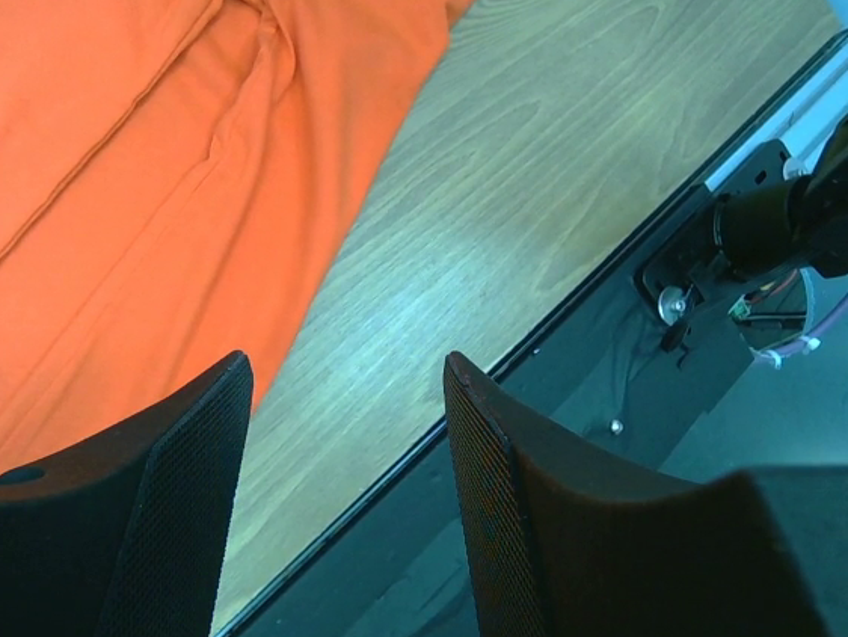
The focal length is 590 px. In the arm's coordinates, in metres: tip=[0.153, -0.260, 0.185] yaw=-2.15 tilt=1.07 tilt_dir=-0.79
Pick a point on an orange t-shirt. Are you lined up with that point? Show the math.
Orange t-shirt: at (142, 118)
Where the gripper would land if it went straight down: (239, 378)
Error right in the image ~ -0.053 m
Error up in the image ~ 0.132 m
Image right, in the arm's axes = (cos(yaw), sin(yaw)) = (cos(-2.15), sin(-2.15)) = (-0.547, -0.837)
Image up, in the arm's axes = (-sin(yaw), cos(yaw)) = (0.837, -0.547)
Move = error right * image right + error up * image up = -0.053 * (-0.547, -0.837) + 0.132 * (0.837, -0.547) = (0.139, -0.028) m
New position = tip + move = (0.153, -0.260) + (0.139, -0.028) = (0.292, -0.288) m
Distance to move = sqrt(0.139**2 + (-0.028)**2) = 0.142 m
Lined up (within 0.02 m)? 0.142 >= 0.02, so no
